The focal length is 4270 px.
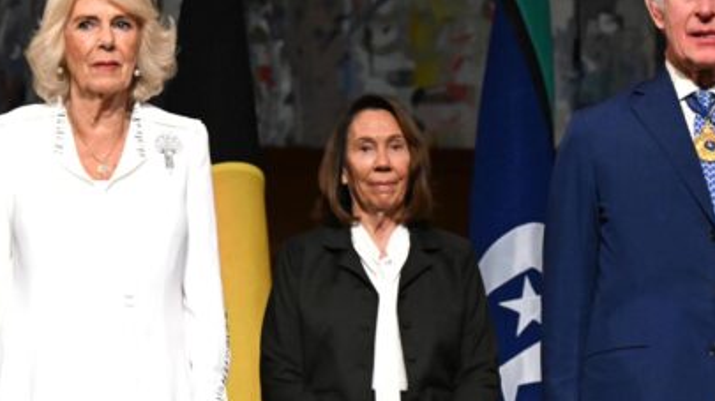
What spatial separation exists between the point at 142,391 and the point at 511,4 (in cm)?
519

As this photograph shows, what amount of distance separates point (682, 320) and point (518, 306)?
14.3ft

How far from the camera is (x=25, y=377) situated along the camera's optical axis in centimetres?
736

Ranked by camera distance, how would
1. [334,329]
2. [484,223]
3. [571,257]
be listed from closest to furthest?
[571,257], [334,329], [484,223]

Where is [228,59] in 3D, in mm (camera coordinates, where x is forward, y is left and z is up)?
(12073, 365, 400)

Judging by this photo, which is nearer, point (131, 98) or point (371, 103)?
point (131, 98)

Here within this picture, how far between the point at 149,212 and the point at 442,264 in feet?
7.00

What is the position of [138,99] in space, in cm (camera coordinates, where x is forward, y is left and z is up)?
(781, 40, 18)

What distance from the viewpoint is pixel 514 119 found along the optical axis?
1213cm

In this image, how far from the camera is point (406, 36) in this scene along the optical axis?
44.3 feet

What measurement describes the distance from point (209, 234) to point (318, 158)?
5.82 meters

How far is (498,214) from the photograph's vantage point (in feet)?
39.1

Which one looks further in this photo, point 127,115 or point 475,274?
point 475,274

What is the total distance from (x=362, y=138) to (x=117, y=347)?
240 centimetres

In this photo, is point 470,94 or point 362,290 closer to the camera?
point 362,290

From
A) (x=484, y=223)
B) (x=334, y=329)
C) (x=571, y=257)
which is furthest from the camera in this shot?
(x=484, y=223)

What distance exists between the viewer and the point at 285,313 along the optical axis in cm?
948

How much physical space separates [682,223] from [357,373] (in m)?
2.11

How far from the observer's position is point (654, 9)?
24.8 feet

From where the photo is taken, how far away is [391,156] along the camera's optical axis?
965 centimetres

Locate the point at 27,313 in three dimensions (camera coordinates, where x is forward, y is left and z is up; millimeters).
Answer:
(7387, 572, -196)

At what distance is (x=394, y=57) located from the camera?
44.3 ft

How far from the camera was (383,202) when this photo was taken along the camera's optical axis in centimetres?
964
